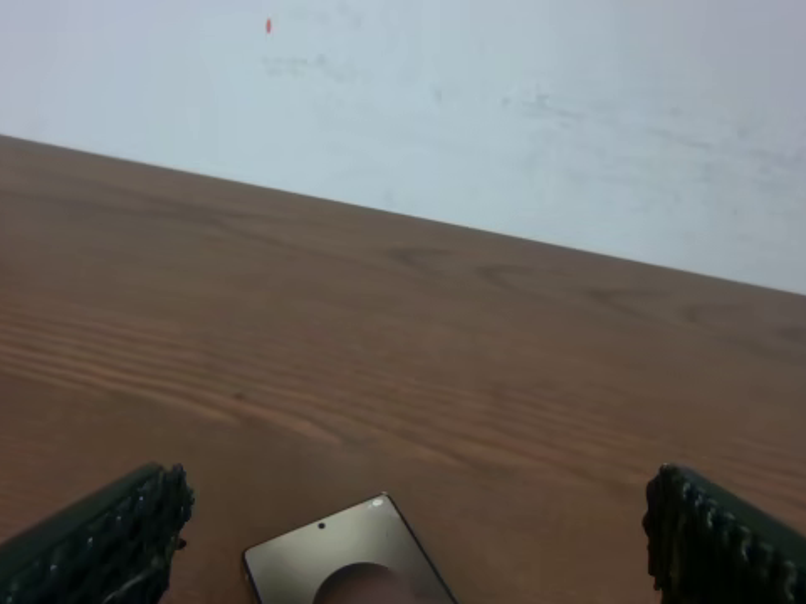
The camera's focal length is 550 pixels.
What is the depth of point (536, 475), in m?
0.322
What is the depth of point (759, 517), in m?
0.074
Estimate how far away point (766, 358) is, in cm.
49.4
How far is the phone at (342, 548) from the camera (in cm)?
25.1
